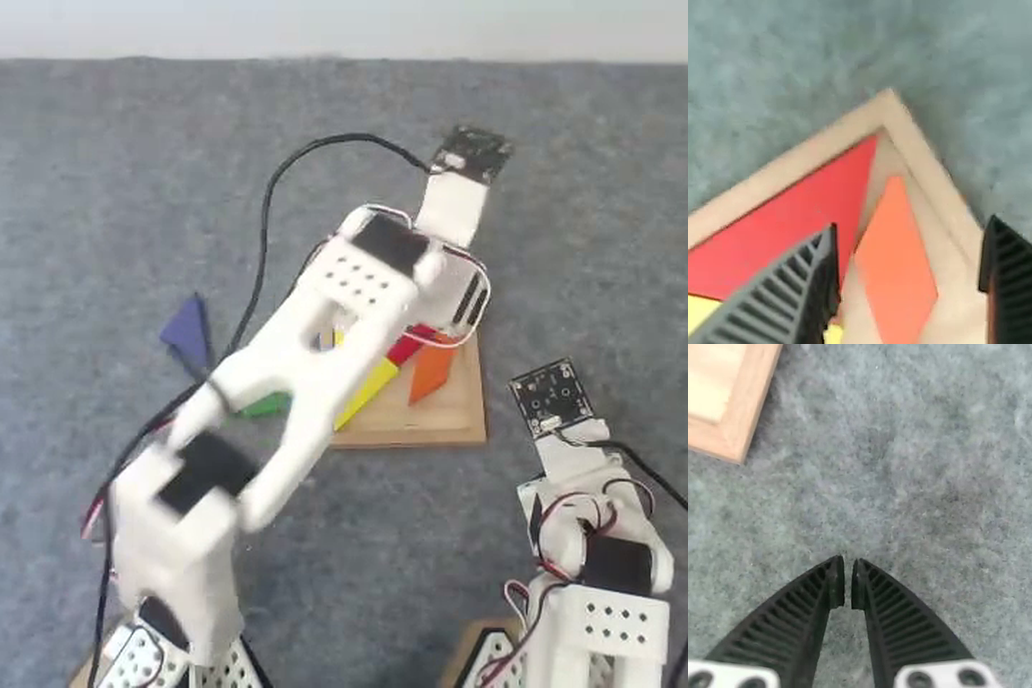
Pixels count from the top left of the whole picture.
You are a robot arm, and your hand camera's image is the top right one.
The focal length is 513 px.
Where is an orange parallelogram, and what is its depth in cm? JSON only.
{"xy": [897, 272], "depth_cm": 17.1}
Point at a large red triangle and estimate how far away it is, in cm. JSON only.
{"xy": [775, 229], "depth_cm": 16.4}
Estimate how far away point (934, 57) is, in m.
0.168
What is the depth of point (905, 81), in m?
0.169
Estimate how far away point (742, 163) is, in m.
0.169
